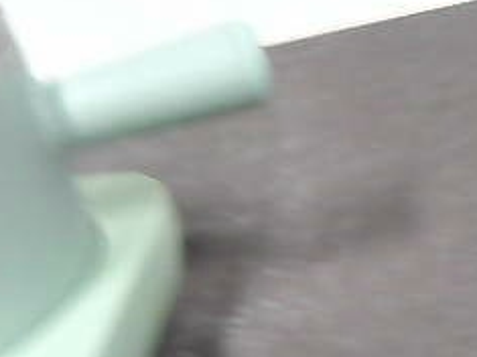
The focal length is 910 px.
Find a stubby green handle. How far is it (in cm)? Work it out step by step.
Location: (210, 72)
Endpoints: (55, 110), (264, 58)
Size in pixels = sqrt((264 - 55)^2 + (110 - 58)^2) = 215 px
Real size ≈ 7.7 cm
Distance from the camera = focal length * real size / size in pixels = 910 * 7.7 / 215 = 32.6 cm
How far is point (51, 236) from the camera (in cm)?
32.3
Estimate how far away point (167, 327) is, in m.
0.408
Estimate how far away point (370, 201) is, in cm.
45.7
